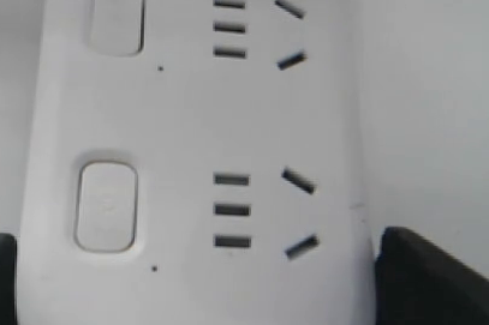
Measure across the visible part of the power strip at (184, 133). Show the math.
Real size ≈ 7.0 cm
Edge pixels: (33, 133), (358, 133)
Size in pixels = 358 - 33 = 325 px
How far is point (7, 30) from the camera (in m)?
0.154
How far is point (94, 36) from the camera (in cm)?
12.8
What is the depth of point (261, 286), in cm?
11.5
